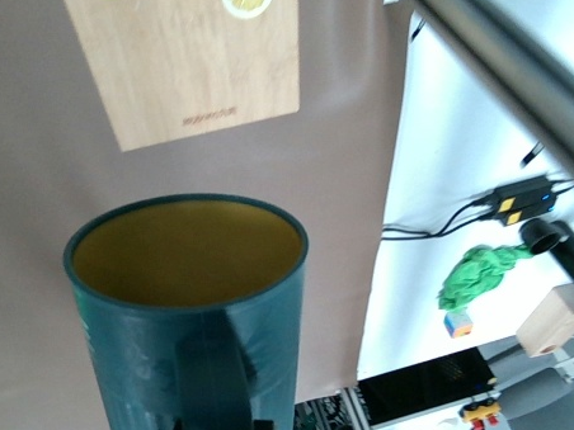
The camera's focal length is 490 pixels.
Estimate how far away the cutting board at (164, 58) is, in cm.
56.0
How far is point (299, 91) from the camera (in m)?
0.63
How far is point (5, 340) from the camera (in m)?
0.90
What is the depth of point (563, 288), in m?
1.33
